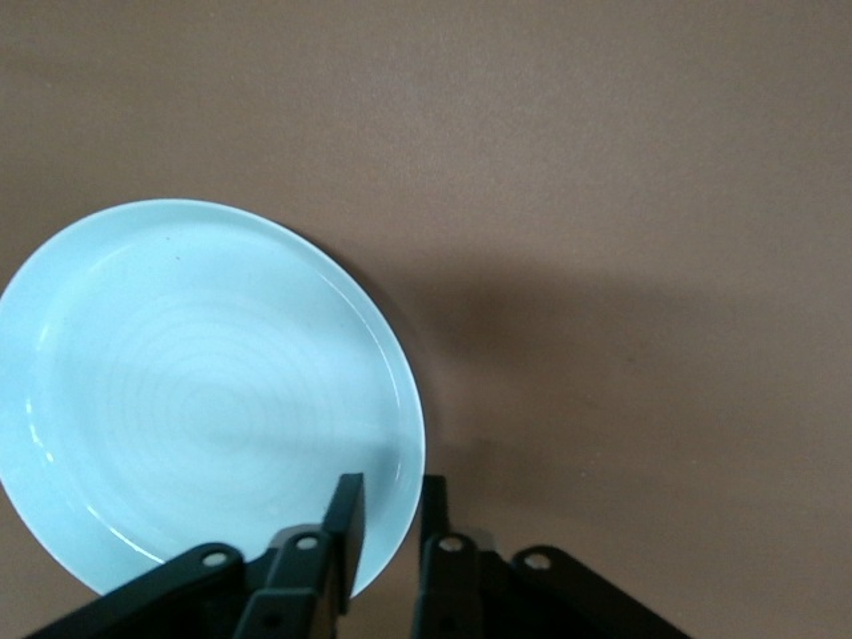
Is the plate at x=200, y=372 left or right of the robot hand?
Left
How much up-down offset separates the plate at x=200, y=372 from the TCP's approach line in the tool frame? Roughly is fine.
3 cm up
